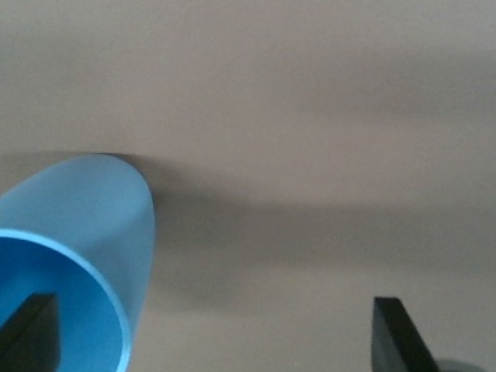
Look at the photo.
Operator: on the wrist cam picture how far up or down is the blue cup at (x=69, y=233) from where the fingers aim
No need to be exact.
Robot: 18 mm up
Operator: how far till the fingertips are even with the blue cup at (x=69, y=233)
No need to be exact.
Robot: approximately 17 mm
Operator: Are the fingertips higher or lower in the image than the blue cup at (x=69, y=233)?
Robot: lower
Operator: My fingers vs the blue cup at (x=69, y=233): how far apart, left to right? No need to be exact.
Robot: 51 mm to the left
